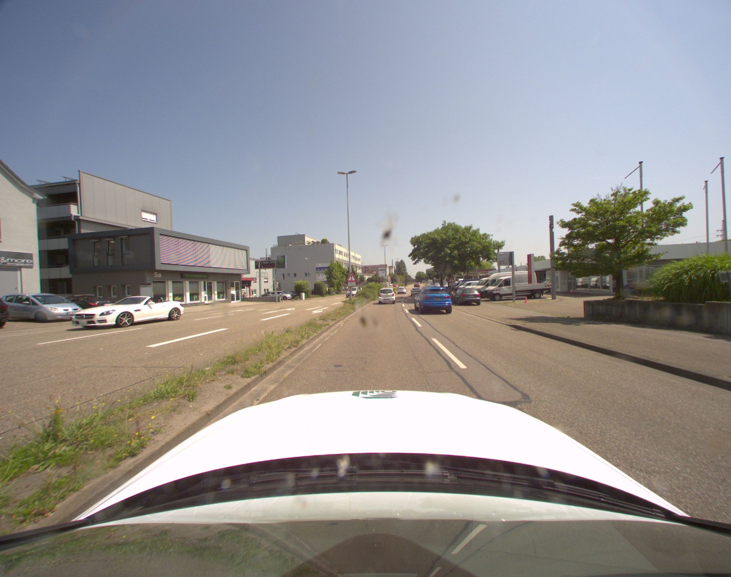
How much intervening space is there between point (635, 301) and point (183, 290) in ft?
113

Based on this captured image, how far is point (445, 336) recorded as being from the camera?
8520 mm

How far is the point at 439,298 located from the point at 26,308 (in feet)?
72.5

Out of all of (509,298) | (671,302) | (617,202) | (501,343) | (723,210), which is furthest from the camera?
(509,298)

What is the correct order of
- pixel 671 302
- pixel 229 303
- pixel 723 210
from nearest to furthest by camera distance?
pixel 671 302 < pixel 723 210 < pixel 229 303

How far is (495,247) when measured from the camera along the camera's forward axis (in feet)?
90.2

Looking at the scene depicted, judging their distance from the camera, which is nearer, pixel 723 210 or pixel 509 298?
pixel 723 210

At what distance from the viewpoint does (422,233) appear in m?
38.8

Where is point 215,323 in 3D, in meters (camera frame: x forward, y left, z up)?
(11.98, 6.81, -1.60)

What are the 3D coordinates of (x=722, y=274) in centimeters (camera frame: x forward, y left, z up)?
(791, -1017, 36)

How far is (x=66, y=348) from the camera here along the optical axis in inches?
281

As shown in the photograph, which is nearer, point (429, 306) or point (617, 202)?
point (617, 202)

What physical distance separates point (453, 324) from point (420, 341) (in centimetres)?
383

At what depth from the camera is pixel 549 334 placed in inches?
324

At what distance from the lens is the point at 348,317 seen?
14.9 meters

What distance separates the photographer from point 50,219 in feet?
87.3

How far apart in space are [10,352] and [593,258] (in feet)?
62.5

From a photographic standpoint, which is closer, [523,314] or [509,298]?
[523,314]

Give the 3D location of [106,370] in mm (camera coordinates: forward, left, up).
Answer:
(5084, 4911, -1539)

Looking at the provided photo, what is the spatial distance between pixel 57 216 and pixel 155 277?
11.8m

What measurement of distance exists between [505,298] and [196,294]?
3334 cm

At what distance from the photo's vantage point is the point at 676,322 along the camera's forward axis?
864 cm

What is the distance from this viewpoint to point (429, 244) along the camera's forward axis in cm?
2965
